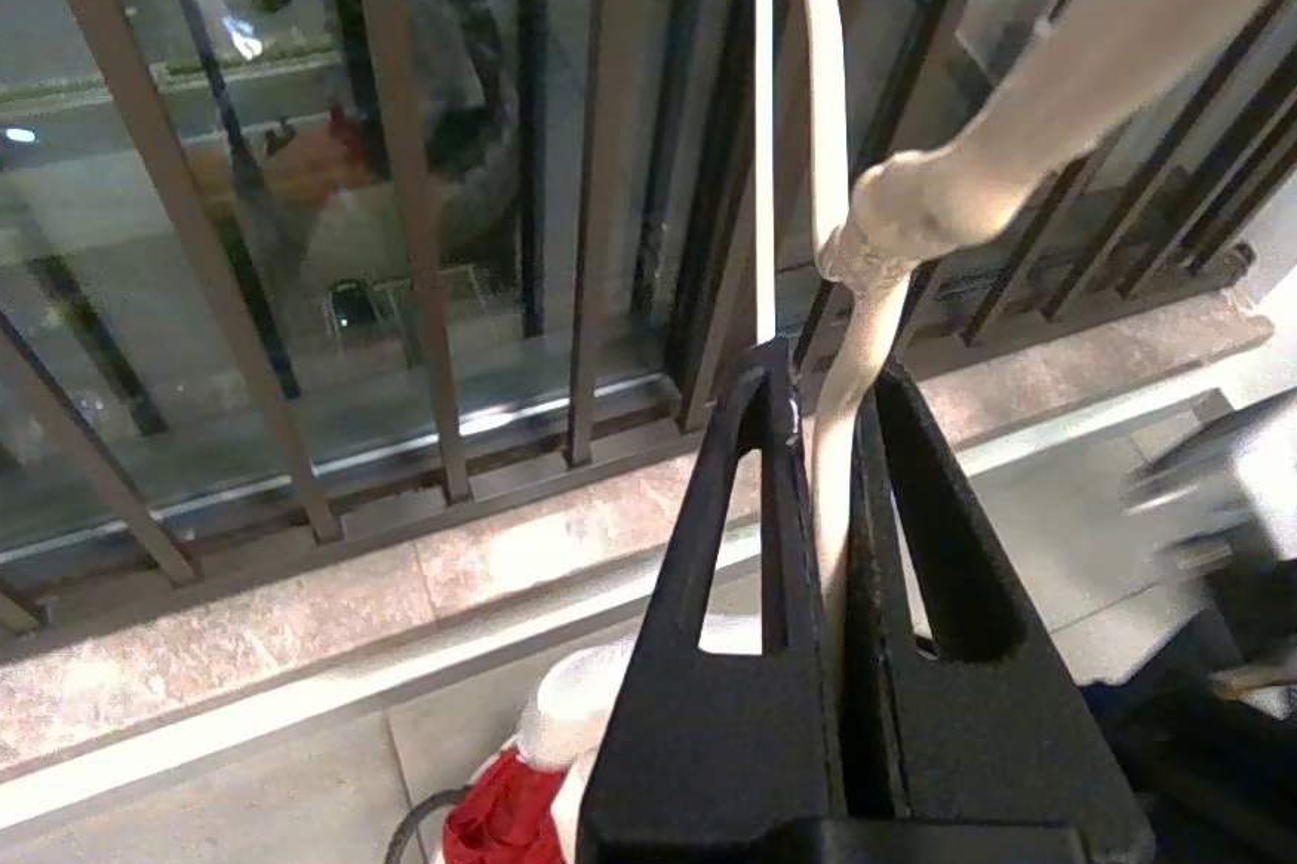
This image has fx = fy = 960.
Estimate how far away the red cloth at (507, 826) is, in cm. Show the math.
Real size ≈ 9.4 cm
Edges: (444, 832), (552, 823)
Size in pixels = √((552 - 444)² + (832 - 823)²) = 108 px
Distance = focal length × real size / size in pixels = 960 × 9.4 / 108 = 83.6 cm
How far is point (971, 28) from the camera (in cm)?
78.9
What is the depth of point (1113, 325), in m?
1.34
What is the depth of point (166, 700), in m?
0.89
